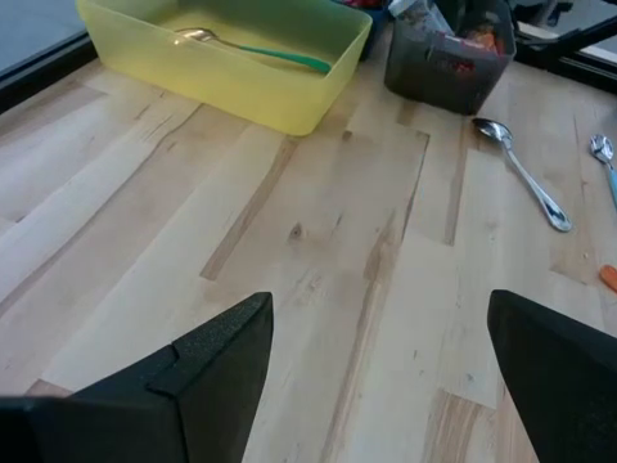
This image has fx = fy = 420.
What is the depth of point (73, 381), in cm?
23.1
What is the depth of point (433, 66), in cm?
46.8
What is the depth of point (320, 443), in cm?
23.6
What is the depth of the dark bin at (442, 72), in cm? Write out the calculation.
Physical size ≈ 12.9 cm
Opposite edges: (392, 41), (507, 62)
Apparent size = √((507 - 392)² + (62 - 41)²) = 117 px
Distance = focal length · physical size / apparent size = 420 · 12.9 / 117 = 46.3 cm
